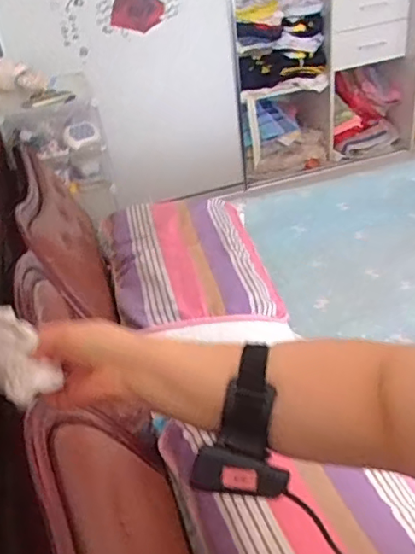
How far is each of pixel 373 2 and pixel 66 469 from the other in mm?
2333

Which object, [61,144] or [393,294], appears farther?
[61,144]

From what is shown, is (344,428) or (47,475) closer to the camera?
(344,428)

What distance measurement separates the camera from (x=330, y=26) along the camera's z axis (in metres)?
2.44

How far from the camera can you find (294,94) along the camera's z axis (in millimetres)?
2645

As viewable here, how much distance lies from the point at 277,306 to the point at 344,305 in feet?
0.72

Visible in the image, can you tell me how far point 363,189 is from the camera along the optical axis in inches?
71.81

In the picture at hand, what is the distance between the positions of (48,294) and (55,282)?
5.21 inches

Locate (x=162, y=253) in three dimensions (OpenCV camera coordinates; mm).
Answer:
(-113, -58, 1400)

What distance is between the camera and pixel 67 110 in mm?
1694

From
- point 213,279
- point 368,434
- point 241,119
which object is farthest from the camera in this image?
point 241,119

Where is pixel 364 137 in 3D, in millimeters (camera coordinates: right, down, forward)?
(761, -679, 2751)

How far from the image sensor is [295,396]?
0.41 metres

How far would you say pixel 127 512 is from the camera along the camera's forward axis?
0.75 metres

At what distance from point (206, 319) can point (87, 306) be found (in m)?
0.26

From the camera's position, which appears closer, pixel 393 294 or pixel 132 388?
pixel 132 388

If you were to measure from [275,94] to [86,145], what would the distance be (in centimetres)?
122.5

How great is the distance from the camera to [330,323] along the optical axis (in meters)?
1.40

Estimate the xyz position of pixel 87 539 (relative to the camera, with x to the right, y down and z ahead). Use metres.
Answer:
(-0.138, 0.301, 0.644)

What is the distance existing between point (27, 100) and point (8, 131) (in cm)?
20.6

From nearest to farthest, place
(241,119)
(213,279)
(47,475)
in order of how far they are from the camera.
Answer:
1. (47,475)
2. (213,279)
3. (241,119)

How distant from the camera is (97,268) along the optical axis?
139.3 centimetres

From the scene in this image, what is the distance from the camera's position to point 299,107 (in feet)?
8.85
